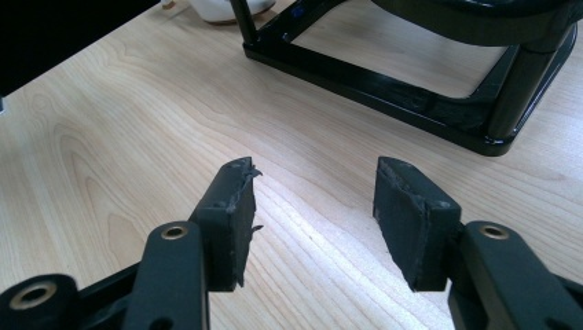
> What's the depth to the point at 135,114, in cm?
Looks like 31.7 cm.
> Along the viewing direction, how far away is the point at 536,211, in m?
0.174 m from the camera.
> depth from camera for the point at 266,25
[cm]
I'd say 33.7 cm.
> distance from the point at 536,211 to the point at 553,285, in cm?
It comes to 15.6 cm.
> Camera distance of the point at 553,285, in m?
Around 0.052 m.
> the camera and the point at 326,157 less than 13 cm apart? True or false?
False
